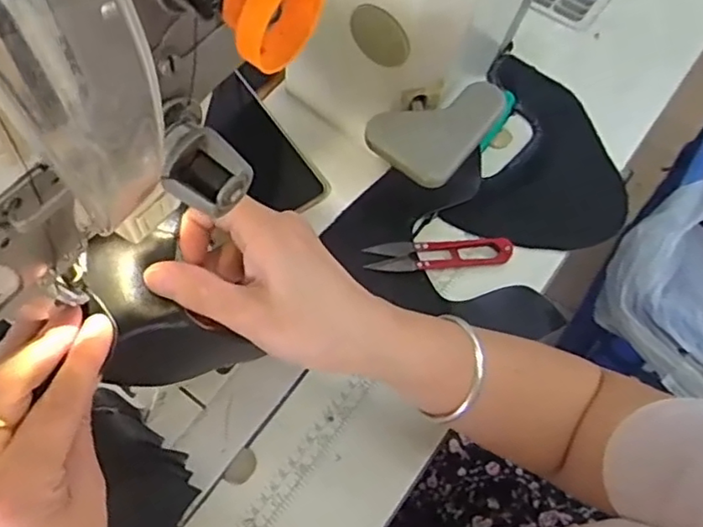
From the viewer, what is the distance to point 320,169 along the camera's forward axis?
0.53m

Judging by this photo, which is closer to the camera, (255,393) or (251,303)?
(251,303)

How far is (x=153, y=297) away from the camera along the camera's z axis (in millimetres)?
292

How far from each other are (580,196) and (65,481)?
0.42 meters

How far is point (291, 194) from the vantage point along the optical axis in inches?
20.94

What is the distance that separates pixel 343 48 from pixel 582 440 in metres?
0.31

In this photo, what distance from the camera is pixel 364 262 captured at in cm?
50.7

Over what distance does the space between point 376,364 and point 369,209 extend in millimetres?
230

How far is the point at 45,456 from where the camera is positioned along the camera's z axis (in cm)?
23.8

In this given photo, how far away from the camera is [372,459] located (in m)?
0.43

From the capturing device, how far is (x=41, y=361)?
260mm

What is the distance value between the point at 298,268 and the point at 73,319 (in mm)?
104

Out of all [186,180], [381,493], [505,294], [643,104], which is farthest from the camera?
[643,104]

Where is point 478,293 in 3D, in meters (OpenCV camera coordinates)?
(0.101, 0.024, 0.493)

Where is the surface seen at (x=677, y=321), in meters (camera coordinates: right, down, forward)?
(0.310, 0.056, 0.590)

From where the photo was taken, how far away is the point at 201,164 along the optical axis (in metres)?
0.17

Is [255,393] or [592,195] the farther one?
[592,195]

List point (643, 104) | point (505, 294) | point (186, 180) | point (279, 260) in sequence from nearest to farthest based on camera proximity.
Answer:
point (186, 180)
point (279, 260)
point (505, 294)
point (643, 104)

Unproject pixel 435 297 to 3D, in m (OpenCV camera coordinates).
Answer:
(0.066, 0.027, 0.488)

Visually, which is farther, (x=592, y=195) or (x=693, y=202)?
(x=693, y=202)

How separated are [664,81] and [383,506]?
1.555 feet

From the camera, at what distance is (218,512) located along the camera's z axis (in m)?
0.42

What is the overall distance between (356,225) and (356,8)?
0.17 metres
